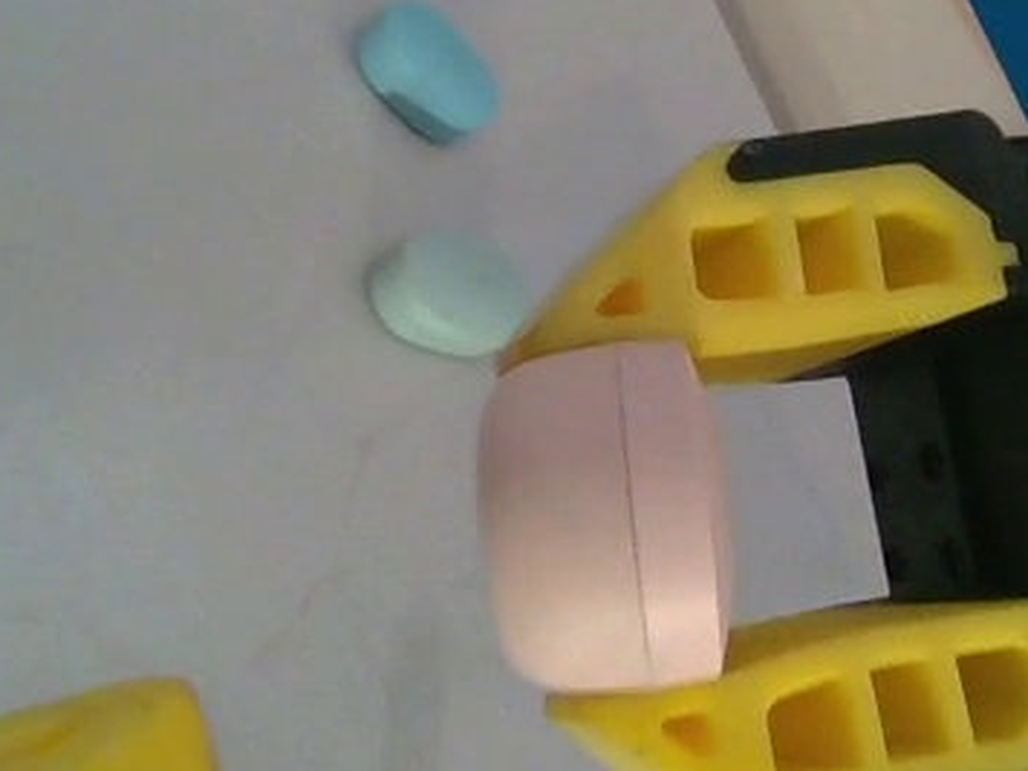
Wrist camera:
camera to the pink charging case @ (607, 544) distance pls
roughly 11.5 cm
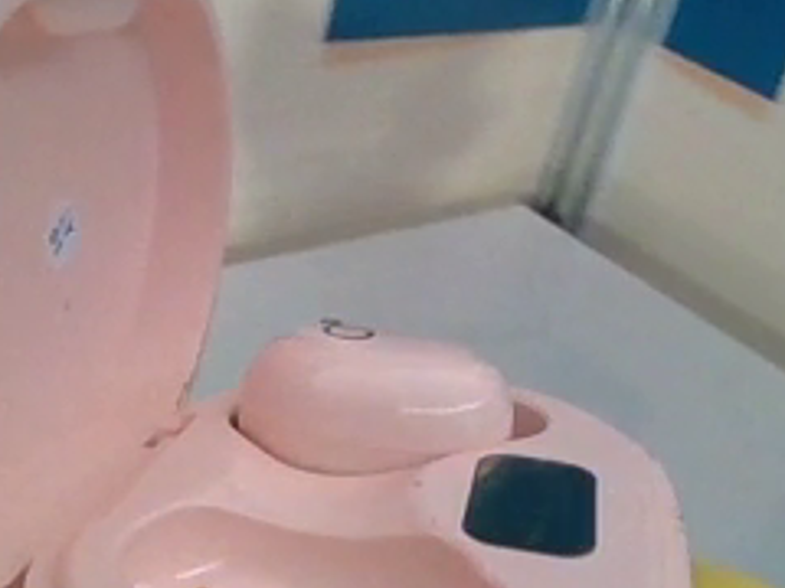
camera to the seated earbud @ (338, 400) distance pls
roughly 9.3 cm
